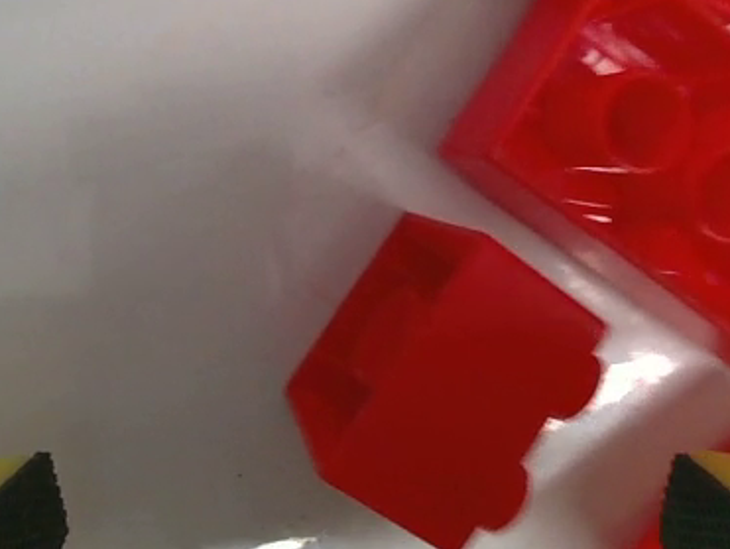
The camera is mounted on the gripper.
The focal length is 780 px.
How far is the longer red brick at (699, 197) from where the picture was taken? 9.8 centimetres
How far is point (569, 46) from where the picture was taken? 9.0 centimetres
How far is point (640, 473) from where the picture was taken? 12.7 centimetres
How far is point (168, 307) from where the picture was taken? 10.6 centimetres
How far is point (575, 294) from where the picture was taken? 11.9 centimetres
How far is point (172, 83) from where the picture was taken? 10.1 centimetres
